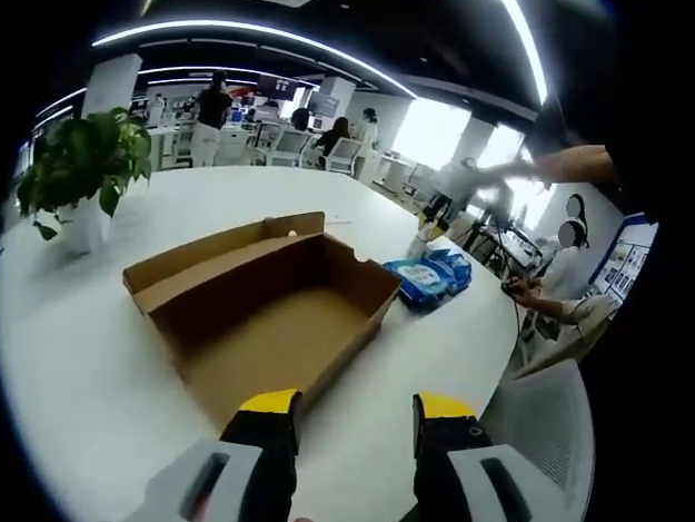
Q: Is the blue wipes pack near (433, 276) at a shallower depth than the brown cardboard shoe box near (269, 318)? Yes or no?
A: no
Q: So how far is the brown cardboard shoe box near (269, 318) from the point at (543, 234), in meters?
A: 4.479
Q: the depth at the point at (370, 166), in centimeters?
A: 387.7
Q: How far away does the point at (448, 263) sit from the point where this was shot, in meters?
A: 0.557
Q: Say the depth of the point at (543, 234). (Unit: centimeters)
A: 302.6
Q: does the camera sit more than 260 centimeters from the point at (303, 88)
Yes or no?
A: yes
